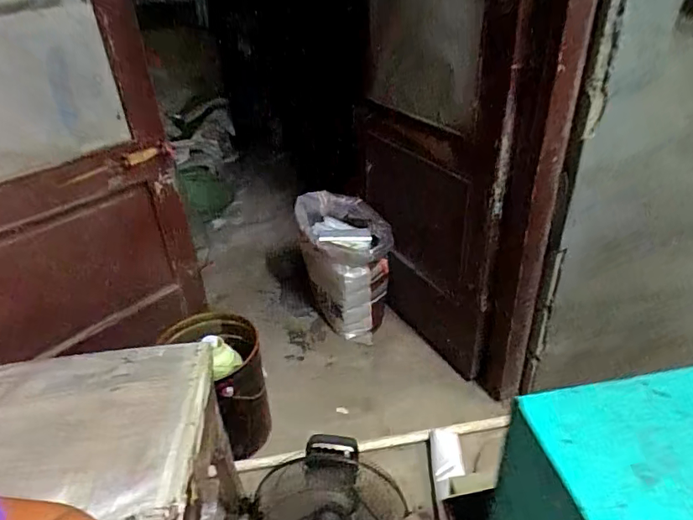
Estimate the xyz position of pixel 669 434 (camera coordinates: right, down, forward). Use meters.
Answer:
(0.192, 0.104, 0.291)

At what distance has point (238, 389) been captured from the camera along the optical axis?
1.234 metres

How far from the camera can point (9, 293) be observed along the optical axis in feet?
4.137

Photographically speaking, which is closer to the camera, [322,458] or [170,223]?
[322,458]

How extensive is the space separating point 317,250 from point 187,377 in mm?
822

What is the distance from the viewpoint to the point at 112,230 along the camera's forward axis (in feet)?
4.653

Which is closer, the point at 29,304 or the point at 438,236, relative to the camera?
the point at 29,304

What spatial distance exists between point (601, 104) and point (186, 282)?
4.466 ft

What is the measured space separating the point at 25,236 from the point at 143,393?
615mm

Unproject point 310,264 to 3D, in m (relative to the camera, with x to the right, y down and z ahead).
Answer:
(-0.130, 0.017, 1.779)

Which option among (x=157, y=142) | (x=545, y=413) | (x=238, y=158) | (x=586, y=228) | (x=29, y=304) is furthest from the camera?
(x=238, y=158)

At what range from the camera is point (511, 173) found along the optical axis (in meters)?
1.211

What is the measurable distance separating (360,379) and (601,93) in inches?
40.46

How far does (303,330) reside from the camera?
1.827 meters

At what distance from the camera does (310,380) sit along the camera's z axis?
1.588 metres

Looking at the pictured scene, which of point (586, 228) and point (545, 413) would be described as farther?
point (586, 228)

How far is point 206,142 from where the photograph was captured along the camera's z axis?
2.643m

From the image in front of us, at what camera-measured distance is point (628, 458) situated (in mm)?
280

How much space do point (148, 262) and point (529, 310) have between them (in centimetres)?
116.0

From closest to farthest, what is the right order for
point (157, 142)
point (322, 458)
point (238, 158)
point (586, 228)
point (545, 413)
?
point (545, 413) < point (322, 458) < point (586, 228) < point (157, 142) < point (238, 158)

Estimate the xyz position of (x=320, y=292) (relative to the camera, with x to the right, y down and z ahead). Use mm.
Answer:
(-96, 118, 1785)

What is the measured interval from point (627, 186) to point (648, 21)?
0.351 m

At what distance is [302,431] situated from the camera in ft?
4.716
